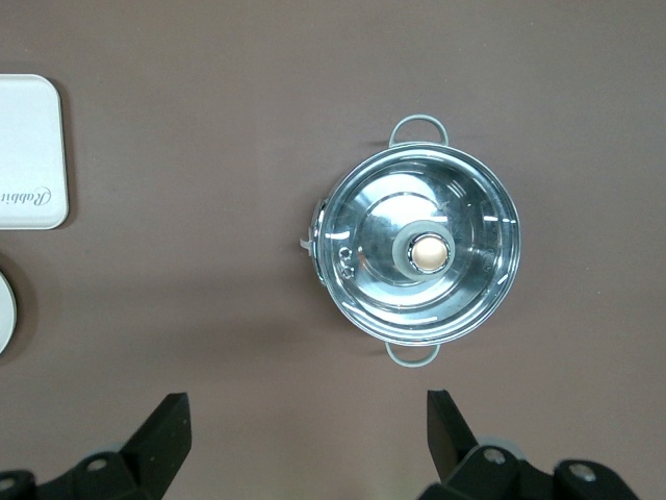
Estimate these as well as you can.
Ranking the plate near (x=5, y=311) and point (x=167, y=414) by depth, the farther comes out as the plate near (x=5, y=311).
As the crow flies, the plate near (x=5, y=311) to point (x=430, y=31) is twenty-nine inches.
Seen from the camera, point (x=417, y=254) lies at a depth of seventeen inches.
